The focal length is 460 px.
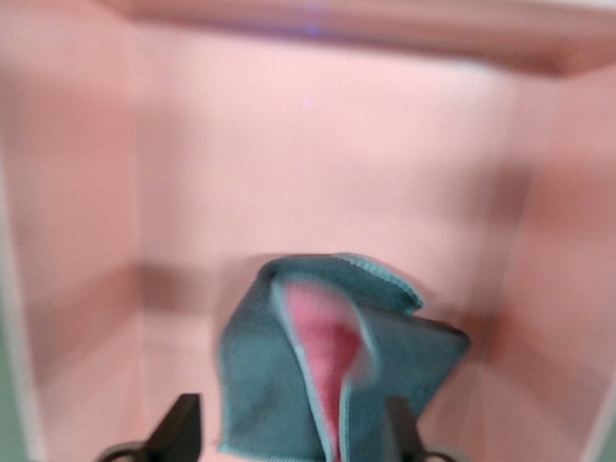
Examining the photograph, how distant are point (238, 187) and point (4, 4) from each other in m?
0.130

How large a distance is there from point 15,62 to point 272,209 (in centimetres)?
13.6

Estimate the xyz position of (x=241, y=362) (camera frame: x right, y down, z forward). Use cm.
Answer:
(-4.0, 7.9, 27.2)

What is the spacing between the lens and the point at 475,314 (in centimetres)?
27.9

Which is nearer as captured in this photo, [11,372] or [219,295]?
[219,295]

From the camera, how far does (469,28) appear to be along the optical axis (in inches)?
7.15

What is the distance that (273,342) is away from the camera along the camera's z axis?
0.264 meters

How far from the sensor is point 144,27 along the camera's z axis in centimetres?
23.1

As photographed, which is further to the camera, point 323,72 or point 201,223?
point 201,223

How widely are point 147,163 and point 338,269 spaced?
12.0cm

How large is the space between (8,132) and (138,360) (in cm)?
17.5

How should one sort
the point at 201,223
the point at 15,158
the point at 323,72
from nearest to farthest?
1. the point at 15,158
2. the point at 323,72
3. the point at 201,223

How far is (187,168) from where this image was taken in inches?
10.02

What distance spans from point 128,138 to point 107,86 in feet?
0.106

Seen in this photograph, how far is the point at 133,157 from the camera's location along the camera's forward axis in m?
0.252

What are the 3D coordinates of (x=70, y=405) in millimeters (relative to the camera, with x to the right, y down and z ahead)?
(-111, 82, 212)

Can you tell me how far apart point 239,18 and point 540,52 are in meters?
0.137

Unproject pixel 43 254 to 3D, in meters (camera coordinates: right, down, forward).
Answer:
(-0.104, 0.009, 0.182)

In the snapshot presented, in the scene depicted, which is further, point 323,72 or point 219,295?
point 219,295

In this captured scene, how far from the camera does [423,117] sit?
24.4cm

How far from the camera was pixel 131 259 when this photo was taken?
10.42 inches

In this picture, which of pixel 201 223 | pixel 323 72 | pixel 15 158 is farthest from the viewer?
pixel 201 223

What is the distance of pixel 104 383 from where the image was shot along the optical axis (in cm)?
24.5
